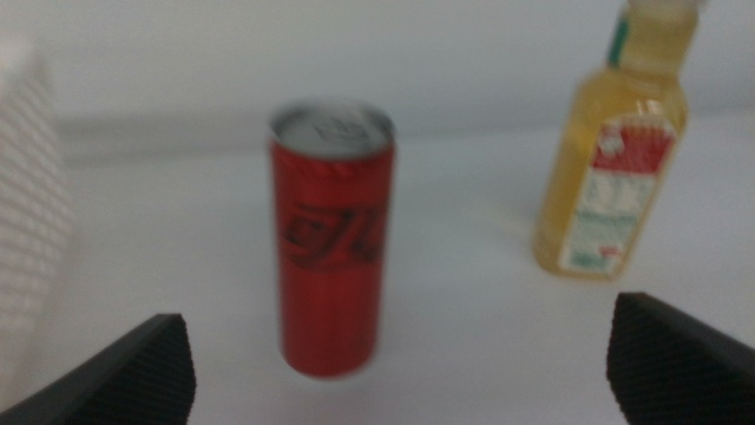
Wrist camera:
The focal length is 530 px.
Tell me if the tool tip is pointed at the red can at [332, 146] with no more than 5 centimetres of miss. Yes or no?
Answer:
yes
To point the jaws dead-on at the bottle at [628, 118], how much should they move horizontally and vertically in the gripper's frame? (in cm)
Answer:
13.7 right, then 1.3 up
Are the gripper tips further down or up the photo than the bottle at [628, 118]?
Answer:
down
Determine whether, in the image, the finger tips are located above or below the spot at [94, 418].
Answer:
above
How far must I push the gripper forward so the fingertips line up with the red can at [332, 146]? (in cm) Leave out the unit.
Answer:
10.8
